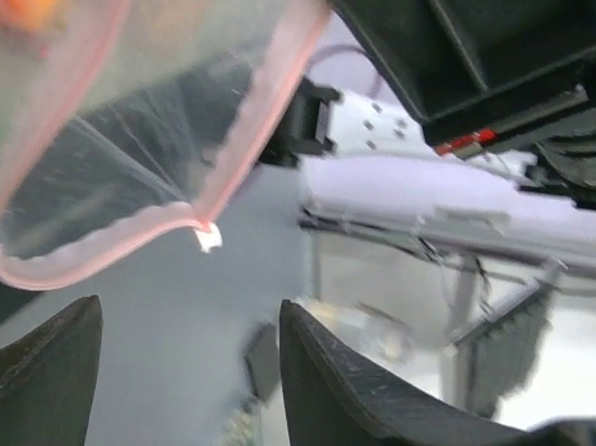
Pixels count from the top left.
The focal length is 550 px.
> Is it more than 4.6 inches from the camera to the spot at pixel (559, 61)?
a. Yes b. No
a.
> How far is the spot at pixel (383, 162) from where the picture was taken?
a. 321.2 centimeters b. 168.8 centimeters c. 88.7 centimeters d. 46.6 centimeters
c.
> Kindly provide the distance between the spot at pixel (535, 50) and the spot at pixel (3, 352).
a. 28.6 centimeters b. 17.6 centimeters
b.
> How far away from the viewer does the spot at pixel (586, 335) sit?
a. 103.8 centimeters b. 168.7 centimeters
a.
